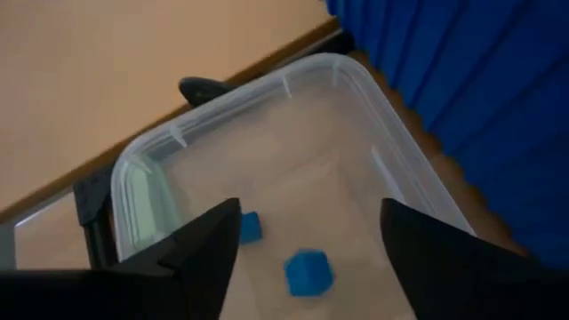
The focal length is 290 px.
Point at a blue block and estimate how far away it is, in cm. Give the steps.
Position in the image: (307, 267)
Endpoints: (303, 248), (314, 296)
Size in pixels = √((314 - 303)² + (296 - 248)²) = 49 px
Physical size ≈ 4.4 cm
Distance = focal length · physical size / size in pixels = 290 · 4.4 / 49 = 26.0 cm
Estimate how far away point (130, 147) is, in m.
0.203
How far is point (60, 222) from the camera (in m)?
0.367
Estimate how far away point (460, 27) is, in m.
0.171
